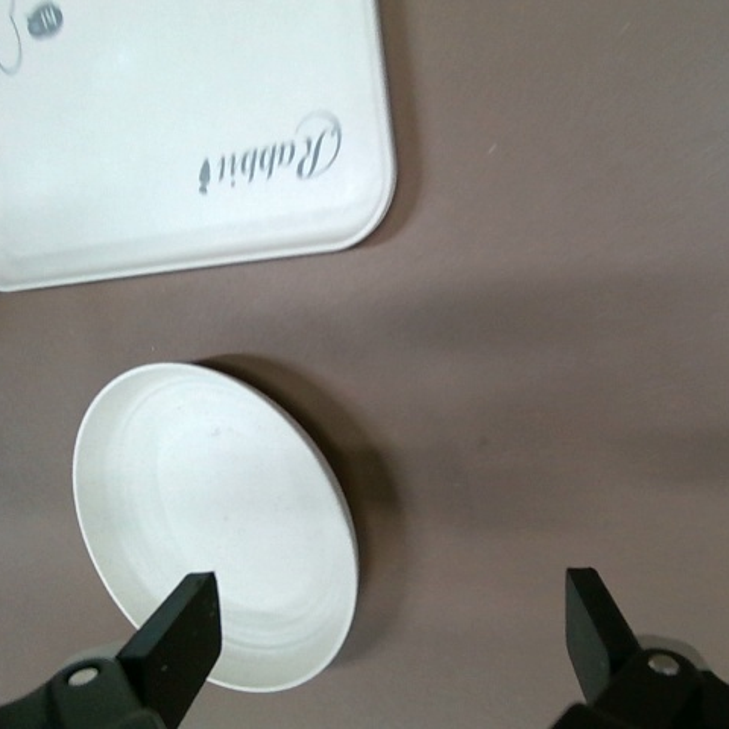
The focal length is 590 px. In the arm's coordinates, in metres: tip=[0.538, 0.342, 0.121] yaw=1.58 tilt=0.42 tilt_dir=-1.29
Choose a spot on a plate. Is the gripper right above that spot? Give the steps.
Plate: at (201, 479)
Where the gripper would land: (510, 442)
Offset right in the picture ~ -0.187 m
Offset up in the picture ~ -0.048 m
Picture right, in the arm's axes = (cos(yaw), sin(yaw)) = (cos(1.58), sin(1.58)) = (-0.009, 1.000)
Picture up, in the arm's axes = (-sin(yaw), cos(yaw)) = (-1.000, -0.009)
Move = offset right * picture right + offset up * picture up = -0.187 * (-0.009, 1.000) + (-0.048) * (-1.000, -0.009) = (0.050, -0.187) m
New position = tip + move = (0.538, 0.342) + (0.050, -0.187) = (0.588, 0.155) m
Distance to move = sqrt(0.050**2 + (-0.187)**2) = 0.194 m
Lined up (within 0.02 m)? 0.194 >= 0.02, so no
